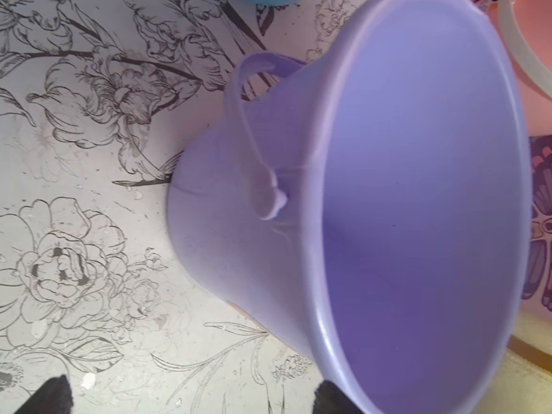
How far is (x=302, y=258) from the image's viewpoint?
0.406 ft

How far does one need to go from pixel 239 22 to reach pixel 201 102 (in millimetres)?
90

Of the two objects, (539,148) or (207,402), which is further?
(539,148)

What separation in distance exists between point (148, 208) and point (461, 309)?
232mm

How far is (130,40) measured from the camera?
244 millimetres

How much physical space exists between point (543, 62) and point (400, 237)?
277mm

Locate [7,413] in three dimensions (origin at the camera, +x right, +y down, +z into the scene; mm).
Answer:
(-186, 137, 181)

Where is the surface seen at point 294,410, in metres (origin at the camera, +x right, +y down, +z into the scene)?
(0.017, 0.216, 0.372)

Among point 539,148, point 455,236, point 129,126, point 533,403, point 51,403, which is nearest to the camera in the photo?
point 51,403

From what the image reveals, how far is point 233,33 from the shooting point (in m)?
0.31

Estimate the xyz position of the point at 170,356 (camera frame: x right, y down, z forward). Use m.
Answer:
(-0.094, 0.125, 0.268)

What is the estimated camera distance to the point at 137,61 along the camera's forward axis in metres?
0.25

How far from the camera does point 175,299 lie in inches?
10.67

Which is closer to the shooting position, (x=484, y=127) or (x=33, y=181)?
(x=33, y=181)

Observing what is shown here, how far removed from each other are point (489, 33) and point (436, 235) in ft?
0.41

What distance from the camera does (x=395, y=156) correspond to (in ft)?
0.90

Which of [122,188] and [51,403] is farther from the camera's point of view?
[122,188]

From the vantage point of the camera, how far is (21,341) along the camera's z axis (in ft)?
0.62

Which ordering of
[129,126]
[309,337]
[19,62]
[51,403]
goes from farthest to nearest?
[129,126] → [19,62] → [309,337] → [51,403]

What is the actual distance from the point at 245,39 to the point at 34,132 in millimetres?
215

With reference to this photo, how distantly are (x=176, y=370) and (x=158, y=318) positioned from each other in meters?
0.05

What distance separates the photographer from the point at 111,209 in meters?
0.23

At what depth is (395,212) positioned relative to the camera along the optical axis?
286 millimetres
